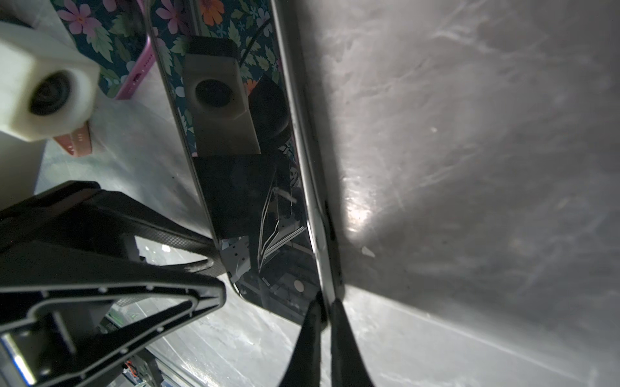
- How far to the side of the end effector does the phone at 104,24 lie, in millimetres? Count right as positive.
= -112
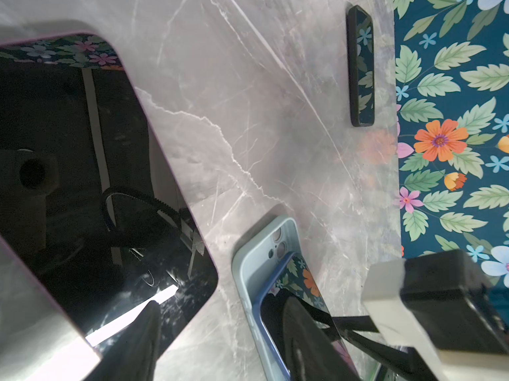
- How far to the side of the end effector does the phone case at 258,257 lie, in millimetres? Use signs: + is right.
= 29
